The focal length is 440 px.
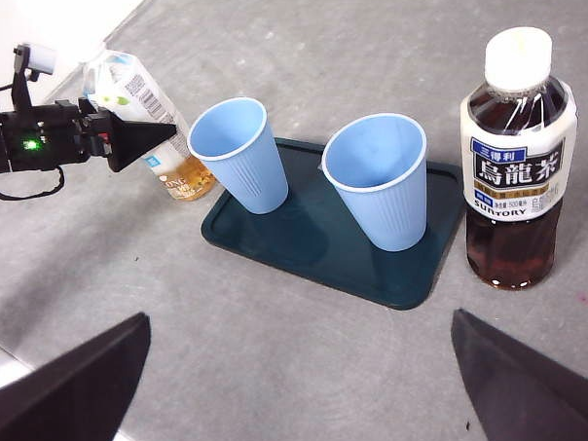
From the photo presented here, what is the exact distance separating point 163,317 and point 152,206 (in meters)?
0.165

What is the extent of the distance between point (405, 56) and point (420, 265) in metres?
0.308

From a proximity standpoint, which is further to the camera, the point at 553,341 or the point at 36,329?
the point at 36,329

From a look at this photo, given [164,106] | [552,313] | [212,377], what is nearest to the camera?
[552,313]

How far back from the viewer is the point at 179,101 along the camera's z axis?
0.682 meters

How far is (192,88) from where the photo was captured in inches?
27.28

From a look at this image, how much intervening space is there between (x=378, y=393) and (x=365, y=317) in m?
0.064

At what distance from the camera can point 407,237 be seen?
38.8 centimetres

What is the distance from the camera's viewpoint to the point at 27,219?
636 mm

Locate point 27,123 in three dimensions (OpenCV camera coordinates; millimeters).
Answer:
(-234, -86, 391)

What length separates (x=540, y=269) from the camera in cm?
33.7

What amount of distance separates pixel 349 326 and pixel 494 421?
288mm

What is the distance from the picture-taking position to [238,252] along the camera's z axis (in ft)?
1.542

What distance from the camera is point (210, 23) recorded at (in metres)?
0.793

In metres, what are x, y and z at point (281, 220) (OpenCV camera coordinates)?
(-0.013, 0.000, 0.476)

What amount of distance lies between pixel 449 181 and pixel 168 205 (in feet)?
1.096

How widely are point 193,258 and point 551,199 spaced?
13.89 inches

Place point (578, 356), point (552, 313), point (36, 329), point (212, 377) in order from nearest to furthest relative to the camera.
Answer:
point (578, 356) → point (552, 313) → point (212, 377) → point (36, 329)

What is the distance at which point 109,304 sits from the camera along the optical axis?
49.2 centimetres

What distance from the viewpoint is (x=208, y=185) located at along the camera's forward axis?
541mm

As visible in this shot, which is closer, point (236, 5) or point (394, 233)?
point (394, 233)

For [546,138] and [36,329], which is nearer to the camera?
[546,138]

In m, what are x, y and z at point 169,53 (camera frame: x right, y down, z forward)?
(-0.219, -0.297, 0.783)
